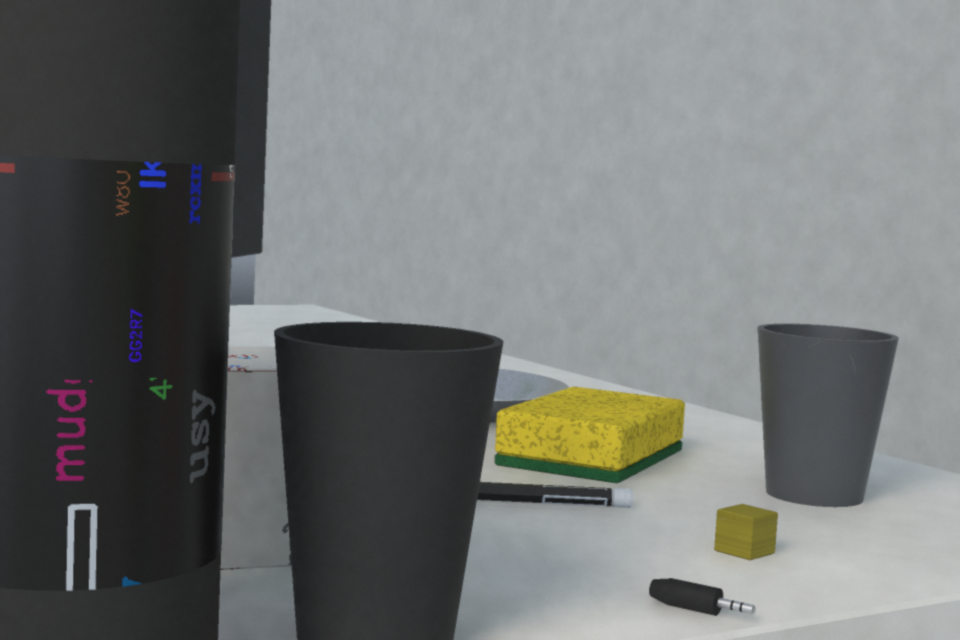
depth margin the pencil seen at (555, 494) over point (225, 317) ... 10.4 inches
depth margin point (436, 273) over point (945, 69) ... 61.6 inches
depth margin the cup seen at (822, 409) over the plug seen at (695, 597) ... 6.8 inches
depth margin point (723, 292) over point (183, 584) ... 131.3 inches
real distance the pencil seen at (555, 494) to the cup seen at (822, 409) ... 5.4 inches
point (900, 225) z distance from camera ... 130.0 inches
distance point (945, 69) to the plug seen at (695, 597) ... 114.5 inches
